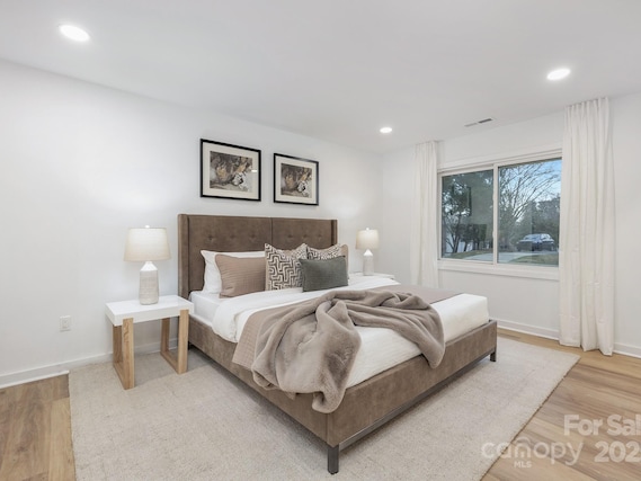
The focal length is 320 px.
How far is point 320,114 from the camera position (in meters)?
3.50

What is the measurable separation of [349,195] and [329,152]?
72cm

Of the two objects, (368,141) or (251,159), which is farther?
(368,141)

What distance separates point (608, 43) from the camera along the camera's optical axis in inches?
86.5

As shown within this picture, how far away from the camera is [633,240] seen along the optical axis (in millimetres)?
3056

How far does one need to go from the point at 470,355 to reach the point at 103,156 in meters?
3.54

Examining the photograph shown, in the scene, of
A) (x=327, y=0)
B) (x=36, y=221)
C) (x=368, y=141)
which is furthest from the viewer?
(x=368, y=141)

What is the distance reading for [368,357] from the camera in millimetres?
1733

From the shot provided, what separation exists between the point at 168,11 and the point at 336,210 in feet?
10.4

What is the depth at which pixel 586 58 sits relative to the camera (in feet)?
7.82

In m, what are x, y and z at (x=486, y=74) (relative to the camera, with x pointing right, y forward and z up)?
(1.37, 2.63, 1.37)

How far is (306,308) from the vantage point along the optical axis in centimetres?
196

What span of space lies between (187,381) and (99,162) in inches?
79.8

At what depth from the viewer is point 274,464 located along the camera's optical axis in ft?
5.29

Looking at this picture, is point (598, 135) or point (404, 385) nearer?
point (404, 385)

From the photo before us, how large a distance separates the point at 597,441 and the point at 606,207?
232 cm

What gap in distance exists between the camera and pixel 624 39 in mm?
2162

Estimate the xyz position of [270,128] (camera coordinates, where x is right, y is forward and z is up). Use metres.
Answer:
(-0.61, 3.91, 1.37)

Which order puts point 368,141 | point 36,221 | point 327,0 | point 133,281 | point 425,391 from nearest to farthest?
1. point 327,0
2. point 425,391
3. point 36,221
4. point 133,281
5. point 368,141

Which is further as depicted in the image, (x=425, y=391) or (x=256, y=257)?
(x=256, y=257)

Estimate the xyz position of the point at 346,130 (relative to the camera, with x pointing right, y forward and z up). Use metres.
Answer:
(0.33, 4.05, 1.41)

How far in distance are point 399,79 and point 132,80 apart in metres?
2.27

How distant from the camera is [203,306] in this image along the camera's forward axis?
9.29ft
